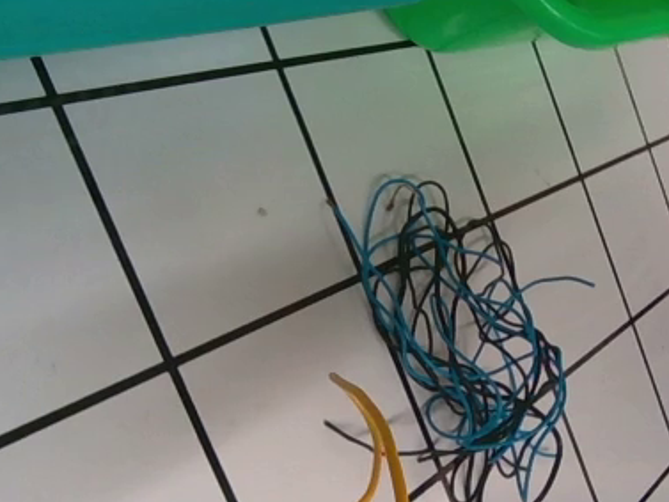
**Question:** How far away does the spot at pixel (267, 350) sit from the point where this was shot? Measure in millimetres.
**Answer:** Estimated at 282mm.

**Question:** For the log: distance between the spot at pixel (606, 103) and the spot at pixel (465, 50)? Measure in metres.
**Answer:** It comes to 0.160m.

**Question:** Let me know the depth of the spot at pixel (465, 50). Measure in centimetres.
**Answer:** Depth: 37.4cm.

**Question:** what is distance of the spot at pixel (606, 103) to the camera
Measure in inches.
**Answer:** I'd say 19.0in.

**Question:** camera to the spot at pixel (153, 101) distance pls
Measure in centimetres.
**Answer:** Somewhere near 27.9cm.

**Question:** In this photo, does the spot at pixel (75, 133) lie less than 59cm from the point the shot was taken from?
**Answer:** yes

